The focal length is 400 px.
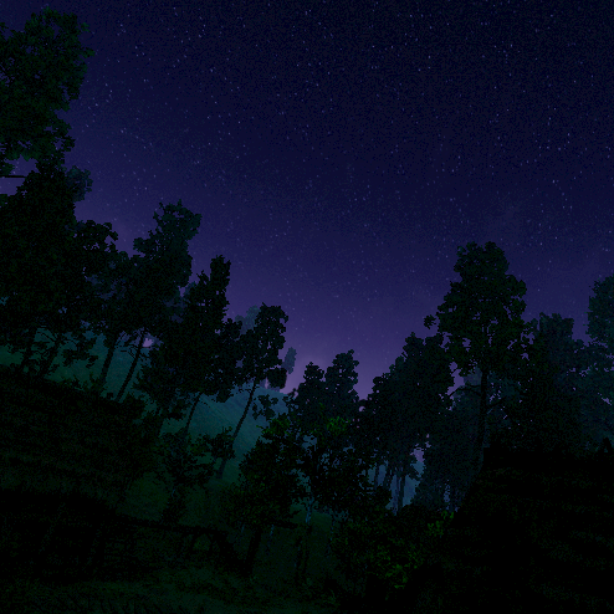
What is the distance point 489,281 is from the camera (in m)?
67.4

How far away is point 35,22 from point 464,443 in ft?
316

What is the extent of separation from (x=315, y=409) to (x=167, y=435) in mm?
25588

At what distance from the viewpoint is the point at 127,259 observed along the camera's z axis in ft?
211

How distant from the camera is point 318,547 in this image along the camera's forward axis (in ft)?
159

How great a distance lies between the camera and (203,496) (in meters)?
48.4

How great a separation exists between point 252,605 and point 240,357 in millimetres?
49298

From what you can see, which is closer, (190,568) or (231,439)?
(190,568)

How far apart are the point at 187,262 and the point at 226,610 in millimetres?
59214

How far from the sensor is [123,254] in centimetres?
6401

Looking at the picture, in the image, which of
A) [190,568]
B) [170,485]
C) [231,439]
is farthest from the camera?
[231,439]

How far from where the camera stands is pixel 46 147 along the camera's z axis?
55039 mm

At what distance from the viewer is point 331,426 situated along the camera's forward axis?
39.5 metres

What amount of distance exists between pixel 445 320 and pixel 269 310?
31662mm

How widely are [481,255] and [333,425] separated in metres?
49.6

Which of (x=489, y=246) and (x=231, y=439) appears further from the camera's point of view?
(x=489, y=246)

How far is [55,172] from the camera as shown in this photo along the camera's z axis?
45724mm

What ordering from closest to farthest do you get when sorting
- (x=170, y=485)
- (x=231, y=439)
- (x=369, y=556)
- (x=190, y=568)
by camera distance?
(x=190, y=568)
(x=369, y=556)
(x=170, y=485)
(x=231, y=439)

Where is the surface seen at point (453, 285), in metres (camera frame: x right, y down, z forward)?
(25.59, -3.71, 68.28)

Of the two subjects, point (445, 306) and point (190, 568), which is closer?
point (190, 568)

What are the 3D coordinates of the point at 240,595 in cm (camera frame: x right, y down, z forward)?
(-330, 1460, 1998)

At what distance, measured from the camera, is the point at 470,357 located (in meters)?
61.3

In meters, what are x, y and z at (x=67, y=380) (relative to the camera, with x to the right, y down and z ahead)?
(-29.69, 9.30, 50.81)
